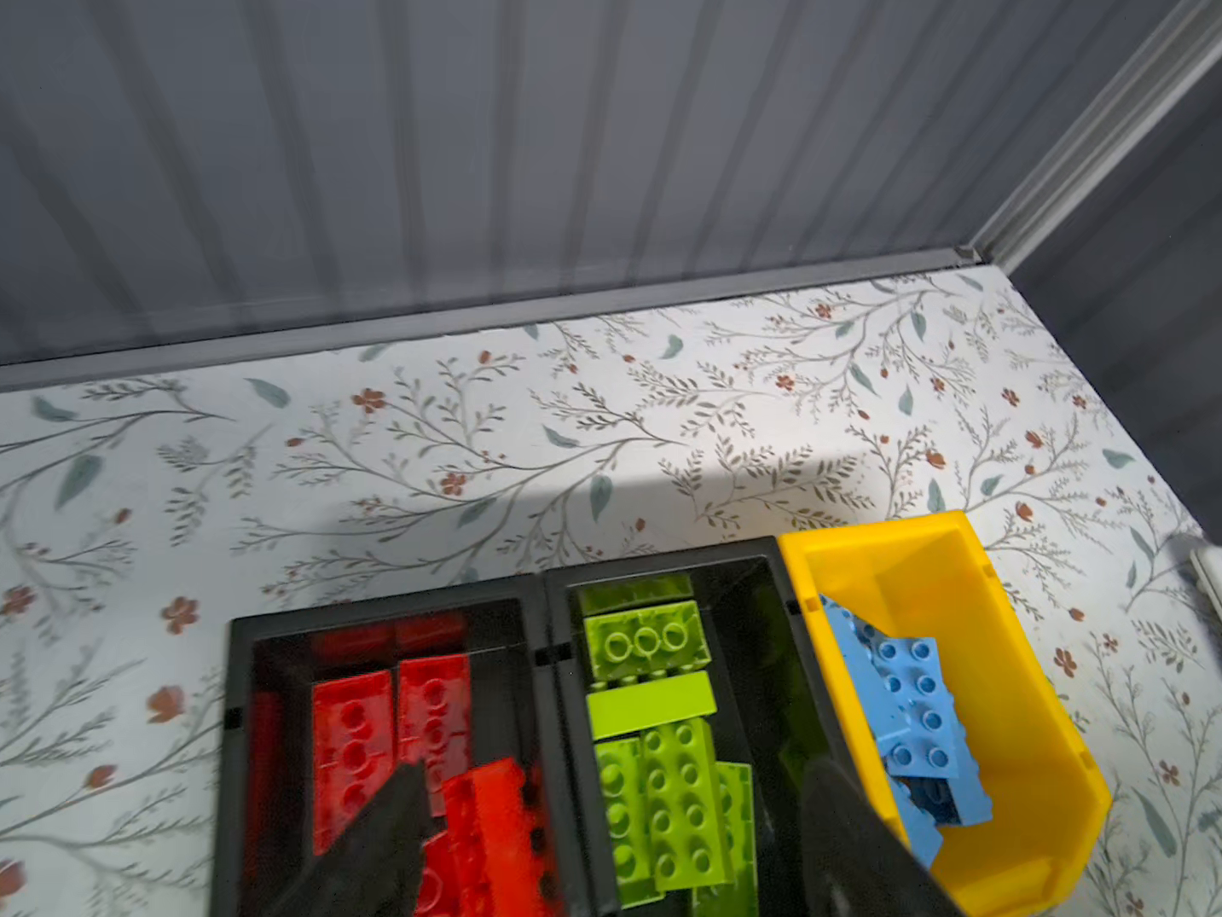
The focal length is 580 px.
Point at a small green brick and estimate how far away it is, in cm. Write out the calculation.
Location: (676, 745)
Edge pixels: (647, 808), (717, 799)
Size in pixels = sqrt((717 - 647)^2 + (808 - 799)^2) = 71 px
Actual size: about 3.3 cm
Depth = focal length * actual size / size in pixels = 580 * 3.3 / 71 = 27.0 cm
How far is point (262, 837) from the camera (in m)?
0.205
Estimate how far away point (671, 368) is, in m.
0.426
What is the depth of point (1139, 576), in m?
0.429
